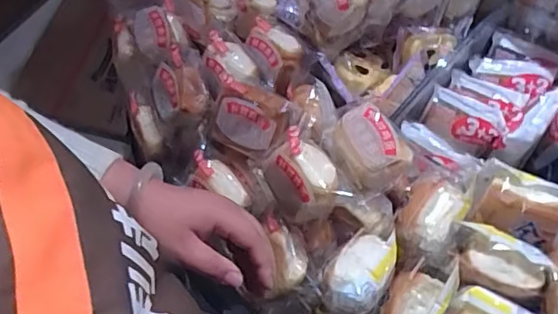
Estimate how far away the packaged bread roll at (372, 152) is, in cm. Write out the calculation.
Edge pixels: (342, 116), (396, 180)
Physical size ≈ 9.6 cm
Size in the image = √((396 - 342)² + (180 - 116)²) = 84 px
Focal length ≈ 580 px
Depth = focal length · physical size / size in the image = 580 · 9.6 / 84 = 66.3 cm
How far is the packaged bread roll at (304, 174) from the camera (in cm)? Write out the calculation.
Edge pixels: (268, 154), (330, 212)
Physical size ≈ 9.4 cm
Size in the image = √((330 - 268)² + (212 - 154)²) = 85 px
Depth = focal length · physical size / size in the image = 580 · 9.4 / 85 = 64.1 cm
